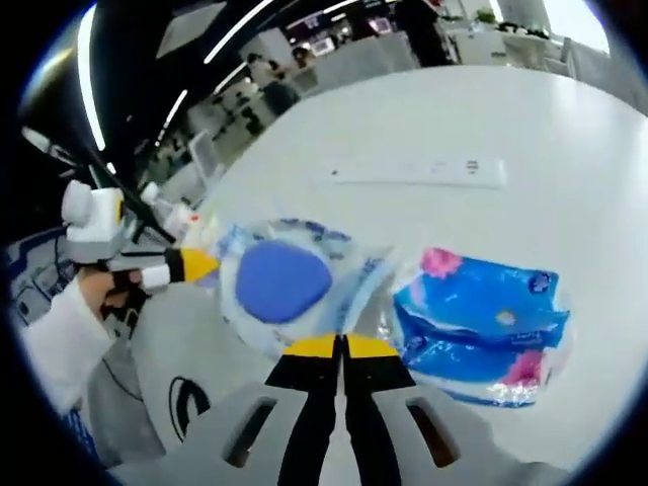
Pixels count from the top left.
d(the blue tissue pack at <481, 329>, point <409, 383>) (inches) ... 3.0
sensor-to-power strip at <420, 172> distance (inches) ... 9.4
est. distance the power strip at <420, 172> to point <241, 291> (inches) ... 9.4
